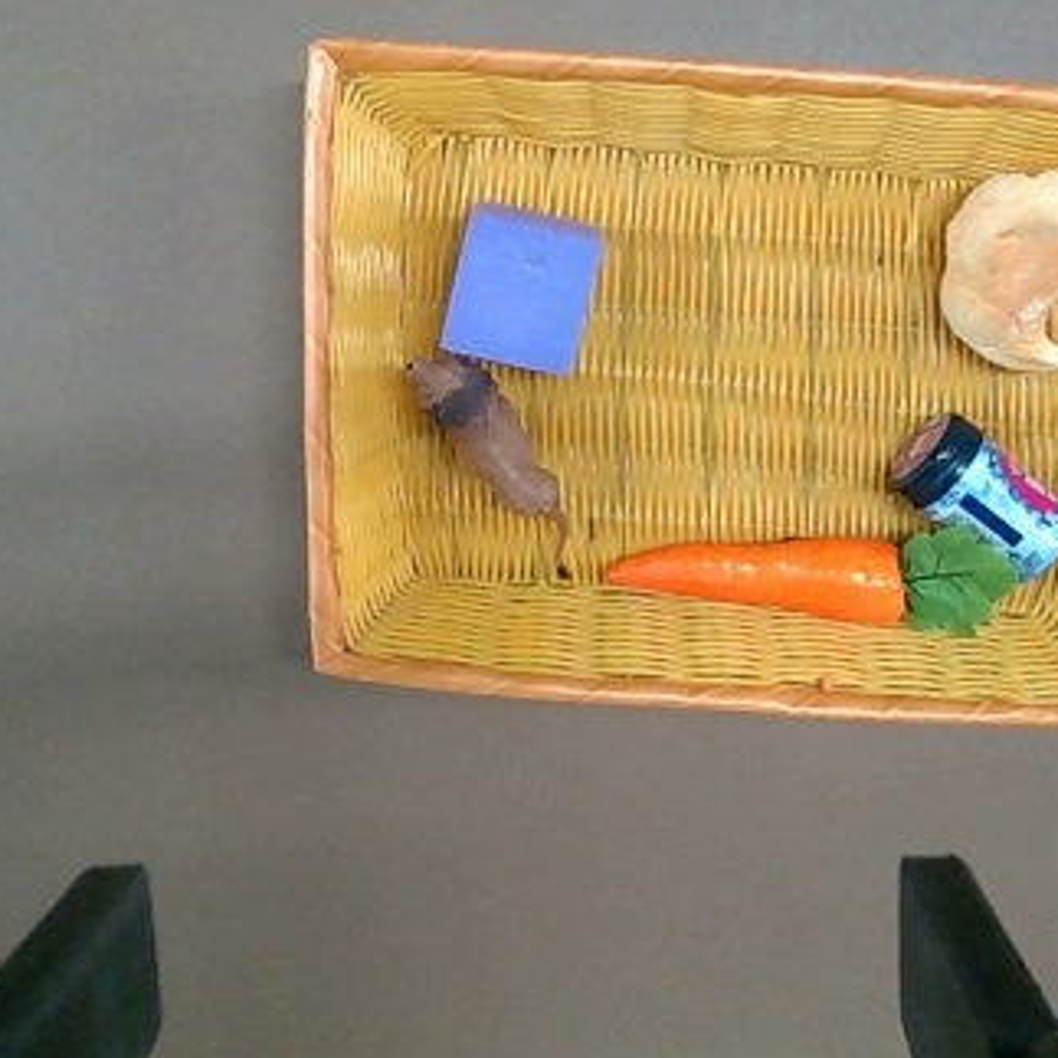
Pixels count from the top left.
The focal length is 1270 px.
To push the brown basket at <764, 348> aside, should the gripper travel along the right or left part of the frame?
right
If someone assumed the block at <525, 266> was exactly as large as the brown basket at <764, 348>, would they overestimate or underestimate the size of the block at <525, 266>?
overestimate
